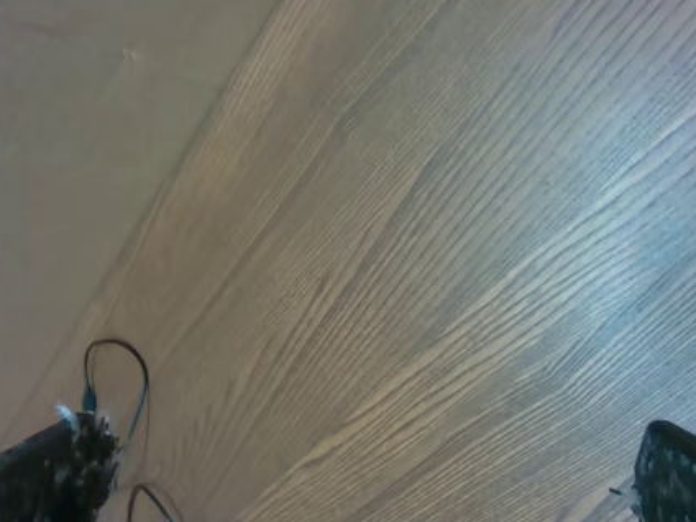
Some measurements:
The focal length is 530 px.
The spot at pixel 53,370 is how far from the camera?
The camera is 861 mm from the spot at pixel 53,370.
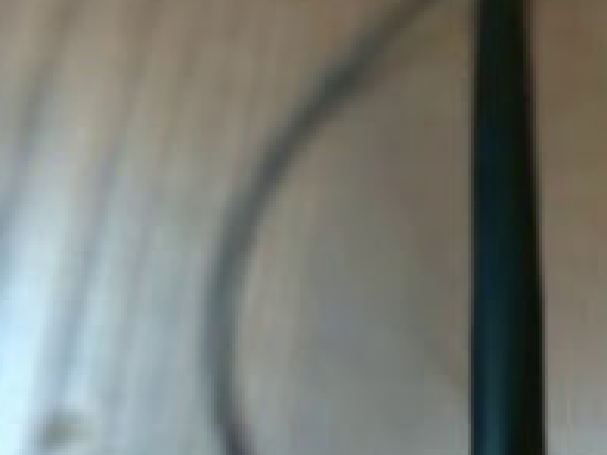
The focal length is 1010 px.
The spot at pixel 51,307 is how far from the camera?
The camera is 307 mm from the spot at pixel 51,307.
